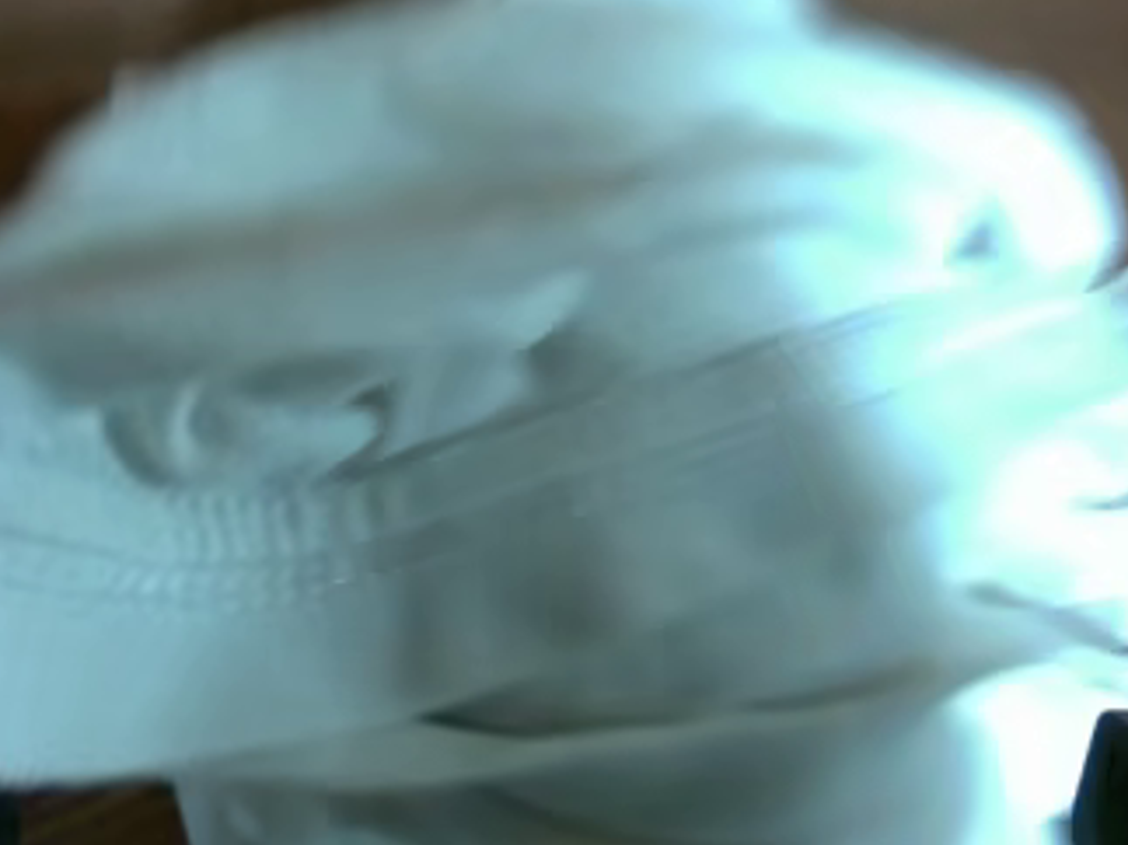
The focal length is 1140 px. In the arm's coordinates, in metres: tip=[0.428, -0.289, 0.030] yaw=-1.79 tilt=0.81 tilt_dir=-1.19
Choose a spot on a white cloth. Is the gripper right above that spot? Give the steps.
White cloth: pixel (539, 466)
Spot straight below the gripper: (489, 741)
Error right in the image ≈ 0.005 m
Error up in the image ≈ 0.024 m
Image right, in the arm's axes = (cos(yaw), sin(yaw)) = (cos(-1.79), sin(-1.79)) = (-0.217, -0.976)
Image up, in the arm's axes = (-sin(yaw), cos(yaw)) = (0.976, -0.217)
Move = error right * image right + error up * image up = 0.005 * (-0.217, -0.976) + 0.024 * (0.976, -0.217) = (0.022, -0.010) m
Target = tip + move = (0.428, -0.289) + (0.022, -0.010) = (0.450, -0.299) m
Distance to move = sqrt(0.022^2 + (-0.010)^2) = 0.024 m
Lined up (within 0.02 m)? 0.024 >= 0.02, so no
